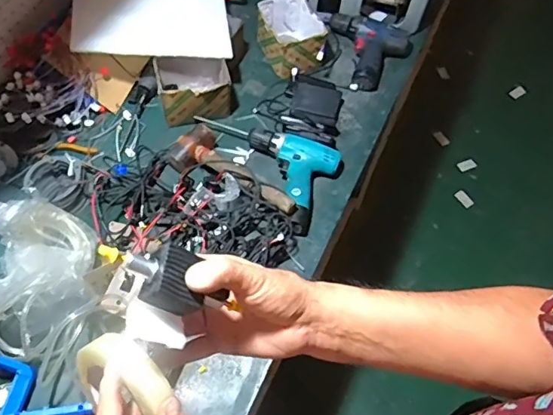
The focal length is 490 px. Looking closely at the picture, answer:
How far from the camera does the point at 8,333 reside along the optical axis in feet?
2.415

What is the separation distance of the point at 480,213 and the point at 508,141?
1.278 feet

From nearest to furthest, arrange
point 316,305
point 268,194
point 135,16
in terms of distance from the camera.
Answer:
1. point 316,305
2. point 268,194
3. point 135,16

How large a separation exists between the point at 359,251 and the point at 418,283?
0.819 ft

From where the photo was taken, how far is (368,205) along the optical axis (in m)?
1.802

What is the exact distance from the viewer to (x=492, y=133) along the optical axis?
2.094 m

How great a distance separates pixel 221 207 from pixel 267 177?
129 millimetres

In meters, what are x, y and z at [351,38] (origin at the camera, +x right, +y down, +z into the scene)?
(0.169, -0.388, 1.189)

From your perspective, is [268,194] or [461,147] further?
[461,147]

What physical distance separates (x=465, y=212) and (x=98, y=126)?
1385mm

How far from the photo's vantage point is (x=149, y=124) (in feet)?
3.382

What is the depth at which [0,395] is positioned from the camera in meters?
0.709

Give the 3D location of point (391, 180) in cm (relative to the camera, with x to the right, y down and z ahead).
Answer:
(41.1, -9.2, 185.8)

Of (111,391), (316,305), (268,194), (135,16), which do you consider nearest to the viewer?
(111,391)

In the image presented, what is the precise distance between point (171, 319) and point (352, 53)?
3.020 feet

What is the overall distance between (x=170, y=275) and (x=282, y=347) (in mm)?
116

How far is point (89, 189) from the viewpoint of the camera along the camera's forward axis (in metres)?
0.880

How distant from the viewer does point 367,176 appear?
5.902 ft

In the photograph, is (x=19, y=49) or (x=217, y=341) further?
(x=19, y=49)

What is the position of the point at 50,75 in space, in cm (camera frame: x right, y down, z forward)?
(-45.5, -26.2, 96.9)

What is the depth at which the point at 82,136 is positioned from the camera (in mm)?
996

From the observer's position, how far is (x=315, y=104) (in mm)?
1061

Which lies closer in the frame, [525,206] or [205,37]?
[205,37]
